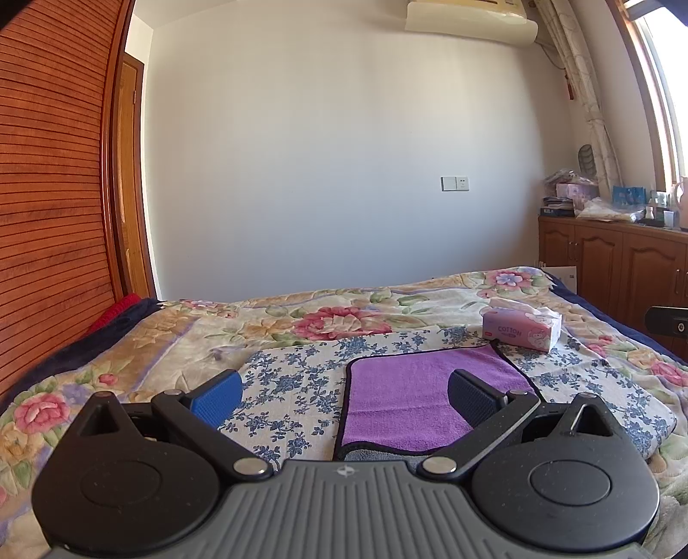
depth reading for the point at (548, 258): 171 centimetres
farther object (the point at (462, 79) | the point at (200, 373)): The point at (462, 79)
the point at (251, 478) distance from viewpoint: 6 centimetres
camera range to the point at (467, 442): 7 centimetres
measured depth of the point at (533, 251): 181 centimetres
the point at (218, 136) camera distance: 162 centimetres
